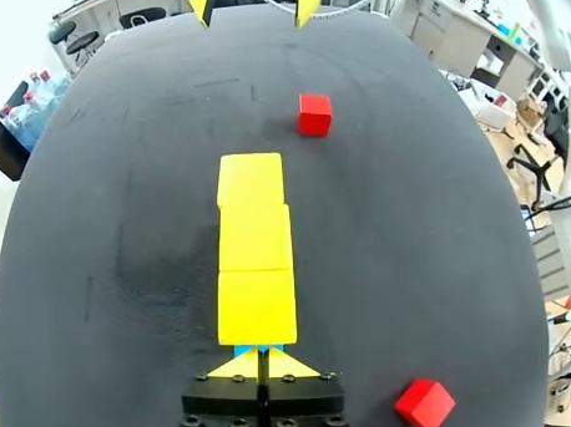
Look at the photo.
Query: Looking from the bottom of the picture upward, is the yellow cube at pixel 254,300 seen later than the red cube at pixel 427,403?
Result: yes
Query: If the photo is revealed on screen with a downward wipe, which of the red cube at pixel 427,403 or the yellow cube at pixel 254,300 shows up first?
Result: the yellow cube
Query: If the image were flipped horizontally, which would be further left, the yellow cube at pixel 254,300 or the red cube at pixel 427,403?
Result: the red cube
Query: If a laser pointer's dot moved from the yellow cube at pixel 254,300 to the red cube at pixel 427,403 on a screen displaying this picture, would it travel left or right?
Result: right
